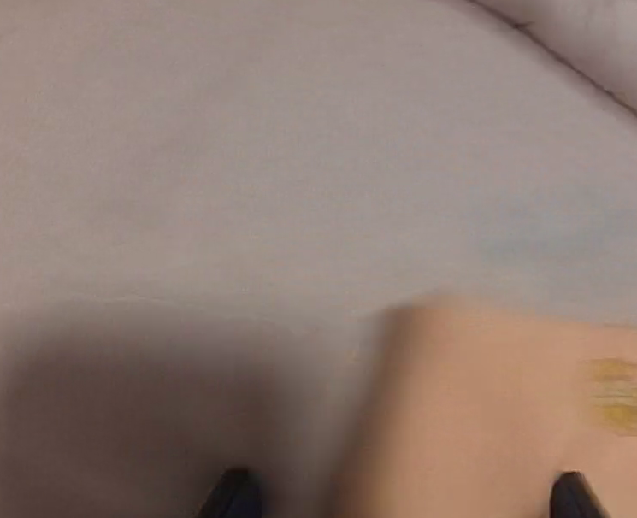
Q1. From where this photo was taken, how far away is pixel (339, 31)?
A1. Its depth is about 23 cm.

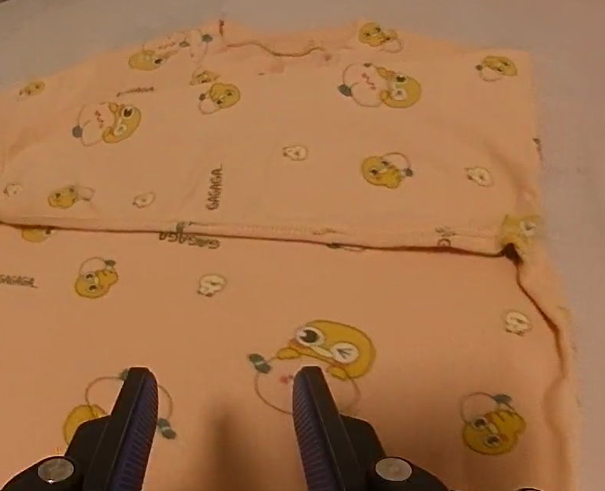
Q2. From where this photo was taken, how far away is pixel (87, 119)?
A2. Its depth is about 30 cm.

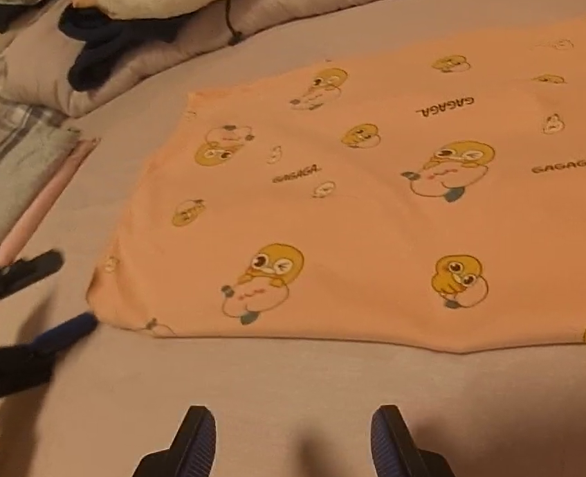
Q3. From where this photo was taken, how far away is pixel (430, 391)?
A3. Its depth is about 15 cm.

